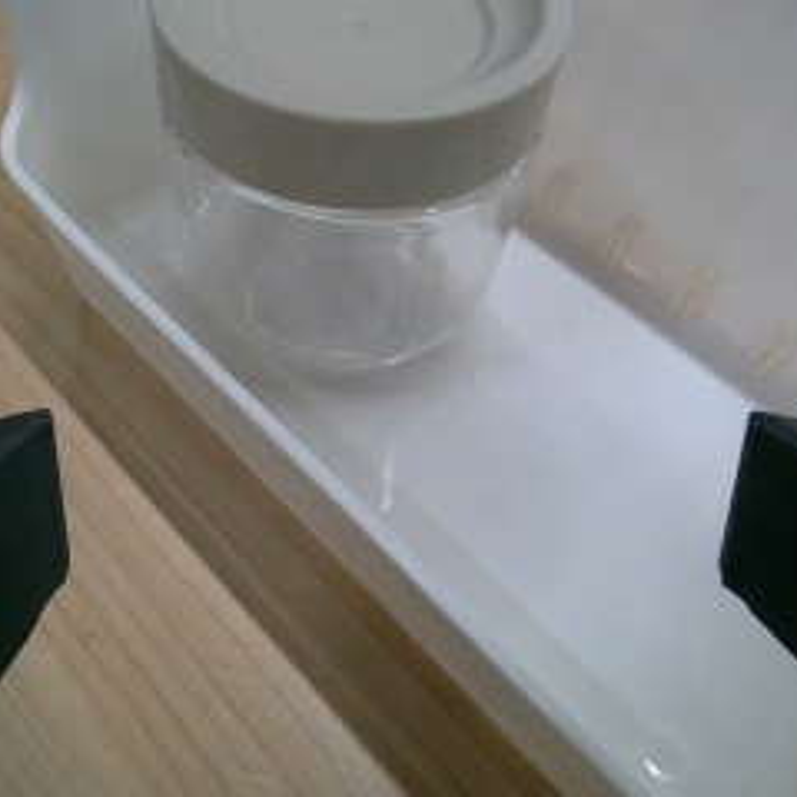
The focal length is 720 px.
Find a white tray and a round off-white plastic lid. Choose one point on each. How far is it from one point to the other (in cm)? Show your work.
White tray: at (755, 214), depth ≈ 18.0 cm
Round off-white plastic lid: at (356, 104), depth ≈ 11.6 cm
Offset across the image ≈ 10.3 cm
Depth offset = 18.0 - 11.6 = 6.4 cm
Straight-line distance = √(offset across the image² + depth offset²) = √(10.3² + 6.4²) = 12.1 cm
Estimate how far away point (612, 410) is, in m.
0.192
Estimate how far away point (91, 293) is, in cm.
17.9
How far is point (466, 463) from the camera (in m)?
0.182
